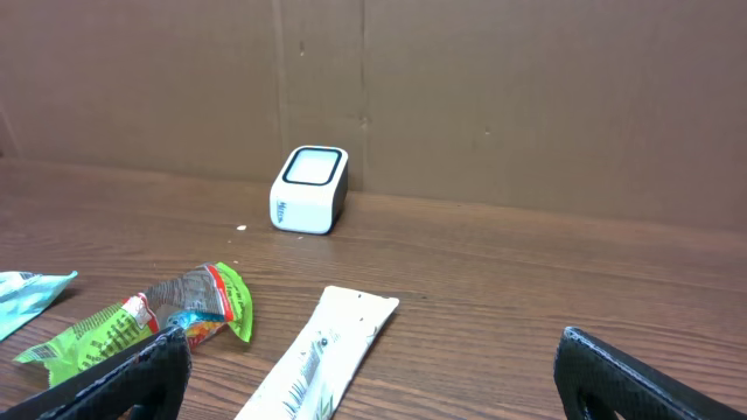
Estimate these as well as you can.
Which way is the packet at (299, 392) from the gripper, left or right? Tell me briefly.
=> The packet at (299, 392) lies to the gripper's left.
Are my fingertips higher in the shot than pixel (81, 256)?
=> No.
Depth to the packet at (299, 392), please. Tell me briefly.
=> The scene depth at the packet at (299, 392) is 24.1 cm.
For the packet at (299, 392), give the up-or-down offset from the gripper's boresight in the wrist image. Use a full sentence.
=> Relative to where the jaws point in the wrist view, the packet at (299, 392) is 13.6 cm down.
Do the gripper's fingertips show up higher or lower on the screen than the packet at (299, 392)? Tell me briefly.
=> In the picture, the gripper's fingertips appear higher than the packet at (299, 392).
